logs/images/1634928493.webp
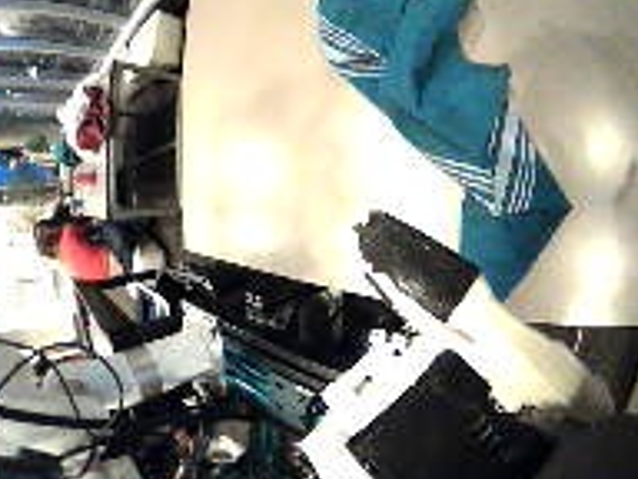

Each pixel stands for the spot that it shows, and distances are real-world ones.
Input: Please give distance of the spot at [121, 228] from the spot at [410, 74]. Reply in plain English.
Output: About 84.4 inches.
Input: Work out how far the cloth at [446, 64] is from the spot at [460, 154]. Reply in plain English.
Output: roughly 3.9 inches
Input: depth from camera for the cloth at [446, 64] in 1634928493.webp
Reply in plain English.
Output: The depth is 8.5 inches.
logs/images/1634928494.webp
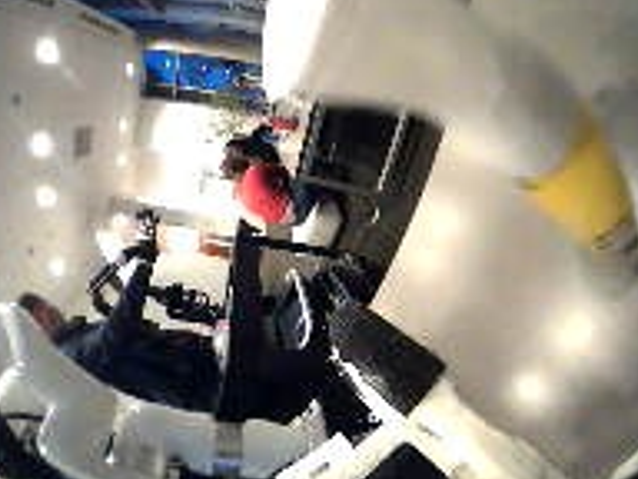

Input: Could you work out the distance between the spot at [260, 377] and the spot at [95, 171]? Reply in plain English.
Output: ~196.4 inches
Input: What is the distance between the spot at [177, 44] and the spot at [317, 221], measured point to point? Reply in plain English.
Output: Estimated: 199.8 inches.
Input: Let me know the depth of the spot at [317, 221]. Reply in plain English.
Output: Looks like 75.8 inches.
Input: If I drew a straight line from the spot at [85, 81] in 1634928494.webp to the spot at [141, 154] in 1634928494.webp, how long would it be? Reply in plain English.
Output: Close to 86.8 inches.
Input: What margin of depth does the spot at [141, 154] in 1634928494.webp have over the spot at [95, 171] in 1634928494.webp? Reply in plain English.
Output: 49.6 inches farther.
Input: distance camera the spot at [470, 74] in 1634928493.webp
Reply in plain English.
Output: 7.9 inches or so.
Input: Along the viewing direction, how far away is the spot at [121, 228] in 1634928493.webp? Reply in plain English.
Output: Estimated at 62.6 inches.
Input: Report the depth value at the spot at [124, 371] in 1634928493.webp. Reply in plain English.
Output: Looks like 12.2 inches.
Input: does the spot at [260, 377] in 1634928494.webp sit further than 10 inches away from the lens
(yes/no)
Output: Yes.
